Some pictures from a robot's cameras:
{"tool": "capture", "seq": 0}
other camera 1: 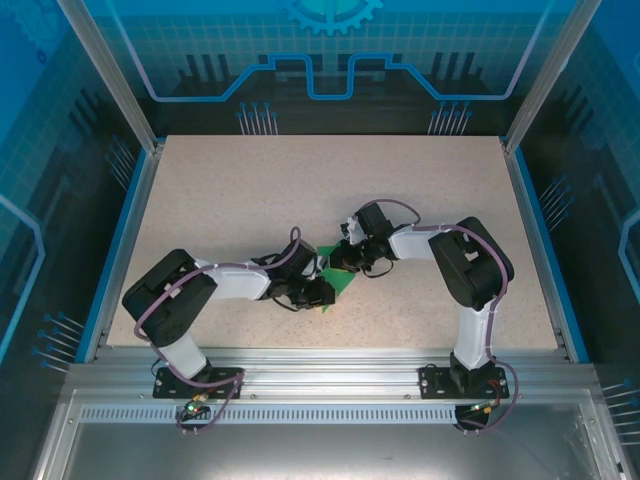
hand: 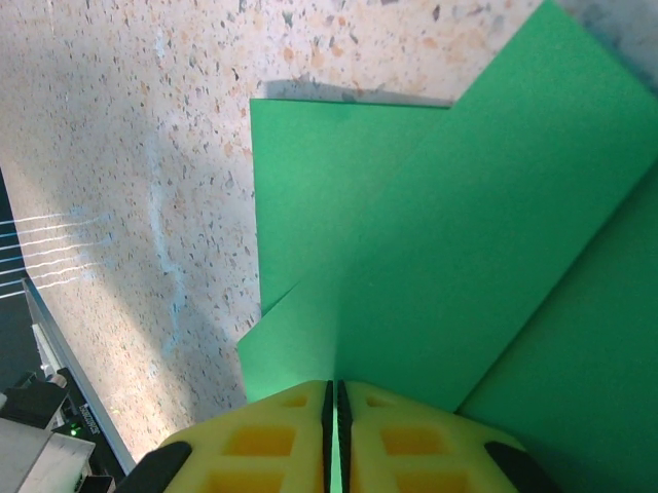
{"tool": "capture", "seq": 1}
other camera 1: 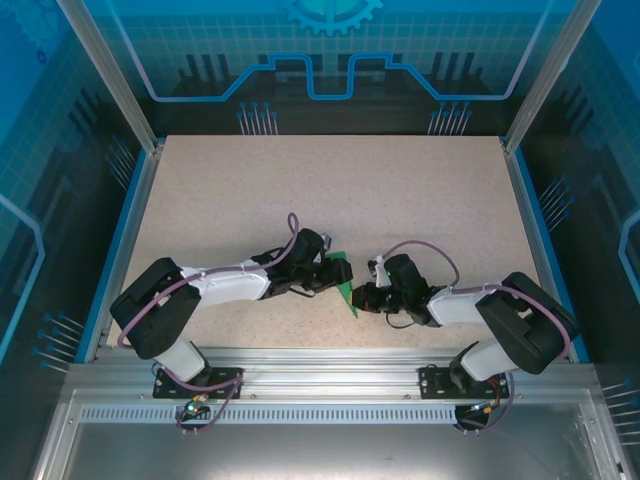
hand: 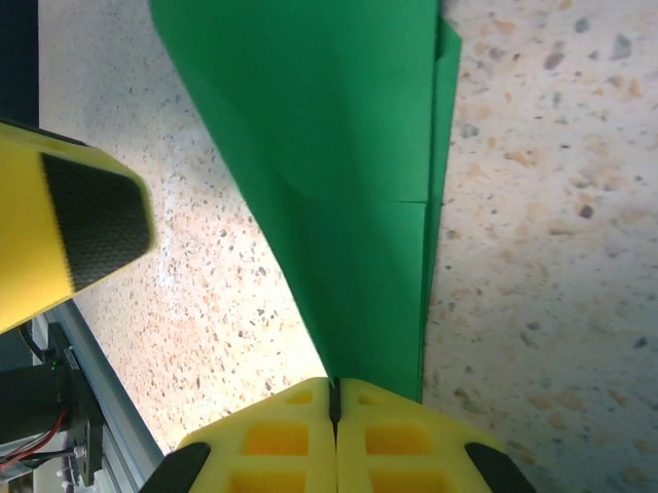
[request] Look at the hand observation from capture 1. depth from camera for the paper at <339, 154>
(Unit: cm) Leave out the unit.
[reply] 10.6
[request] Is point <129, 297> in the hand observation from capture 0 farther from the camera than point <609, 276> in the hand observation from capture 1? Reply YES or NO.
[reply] YES
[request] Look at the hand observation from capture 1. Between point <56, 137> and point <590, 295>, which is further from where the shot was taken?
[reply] point <56, 137>
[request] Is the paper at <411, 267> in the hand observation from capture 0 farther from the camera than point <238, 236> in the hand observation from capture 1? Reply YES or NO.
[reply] NO
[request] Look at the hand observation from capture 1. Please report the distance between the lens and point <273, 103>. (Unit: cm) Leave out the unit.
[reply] 12.8
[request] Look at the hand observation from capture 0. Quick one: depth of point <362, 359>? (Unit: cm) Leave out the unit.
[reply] 8.4
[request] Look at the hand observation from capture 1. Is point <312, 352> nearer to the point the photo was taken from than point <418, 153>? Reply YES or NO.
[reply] NO
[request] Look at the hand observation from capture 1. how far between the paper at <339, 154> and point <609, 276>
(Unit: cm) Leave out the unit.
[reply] 6.7
